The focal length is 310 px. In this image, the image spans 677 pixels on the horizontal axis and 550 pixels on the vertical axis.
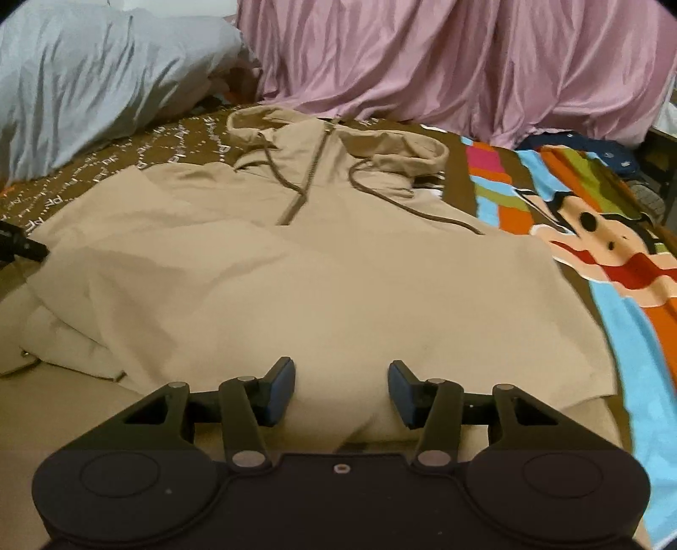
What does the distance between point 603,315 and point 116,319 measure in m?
0.412

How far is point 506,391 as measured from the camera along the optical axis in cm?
8.3

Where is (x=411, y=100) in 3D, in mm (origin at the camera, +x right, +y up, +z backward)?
(211, 583, -816)

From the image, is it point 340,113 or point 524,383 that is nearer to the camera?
point 524,383

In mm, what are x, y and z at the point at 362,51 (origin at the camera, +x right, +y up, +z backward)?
(52, 633, -655)

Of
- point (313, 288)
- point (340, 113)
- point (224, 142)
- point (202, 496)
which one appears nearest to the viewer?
point (202, 496)

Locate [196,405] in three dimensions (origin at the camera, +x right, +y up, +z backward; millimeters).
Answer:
(-43, -34, -82)

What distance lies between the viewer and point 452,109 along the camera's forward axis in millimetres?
843

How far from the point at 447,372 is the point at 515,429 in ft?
0.348

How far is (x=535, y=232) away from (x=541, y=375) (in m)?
0.278

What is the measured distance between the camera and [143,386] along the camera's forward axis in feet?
0.433

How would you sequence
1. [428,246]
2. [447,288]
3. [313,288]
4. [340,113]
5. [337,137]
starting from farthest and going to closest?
1. [340,113]
2. [337,137]
3. [428,246]
4. [447,288]
5. [313,288]

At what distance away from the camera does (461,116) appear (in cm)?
85.2

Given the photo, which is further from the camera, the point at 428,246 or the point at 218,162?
the point at 218,162

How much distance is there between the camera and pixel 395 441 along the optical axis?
0.134 m

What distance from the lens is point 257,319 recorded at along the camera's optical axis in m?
0.178

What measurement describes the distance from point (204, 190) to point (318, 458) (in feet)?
1.130

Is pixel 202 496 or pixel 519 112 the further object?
pixel 519 112

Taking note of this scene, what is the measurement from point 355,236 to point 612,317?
11.08 inches

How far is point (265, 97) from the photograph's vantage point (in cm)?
99.0

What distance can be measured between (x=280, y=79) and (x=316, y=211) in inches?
37.09

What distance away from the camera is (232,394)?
0.085 metres

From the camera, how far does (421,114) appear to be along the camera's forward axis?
87.3 centimetres
